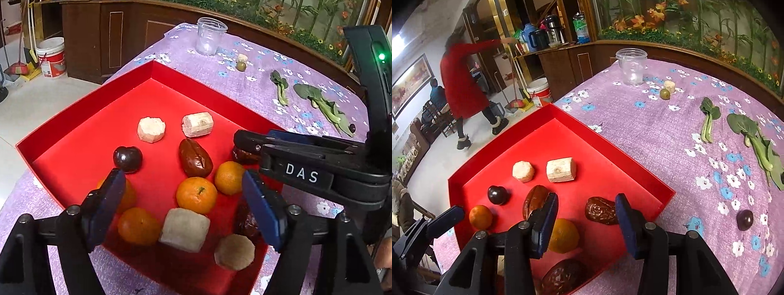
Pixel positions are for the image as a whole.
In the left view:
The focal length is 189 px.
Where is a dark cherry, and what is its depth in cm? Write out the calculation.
Position in the image: (127, 158)
Endpoints: (127, 146), (127, 173)
Size in pixels = 173 - 146 = 27 px
True size: about 2.6 cm
Distance from the camera = focal length * true size / size in pixels = 189 * 2.6 / 27 = 18.2 cm
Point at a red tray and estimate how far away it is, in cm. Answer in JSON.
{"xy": [87, 110], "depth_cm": 20.5}
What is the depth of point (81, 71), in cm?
147.2
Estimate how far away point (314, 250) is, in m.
0.142
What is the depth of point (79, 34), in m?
1.242
